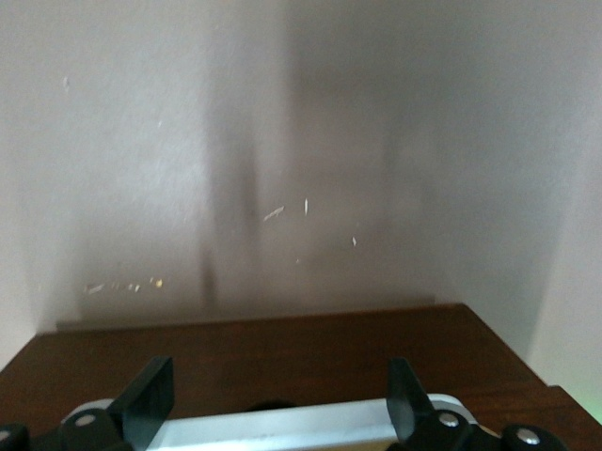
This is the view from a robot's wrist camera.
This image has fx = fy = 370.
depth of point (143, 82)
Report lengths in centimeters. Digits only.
22.5
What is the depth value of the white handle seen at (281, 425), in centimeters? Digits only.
14.6
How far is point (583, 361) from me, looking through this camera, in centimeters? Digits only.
35.8
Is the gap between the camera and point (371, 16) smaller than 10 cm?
Nope
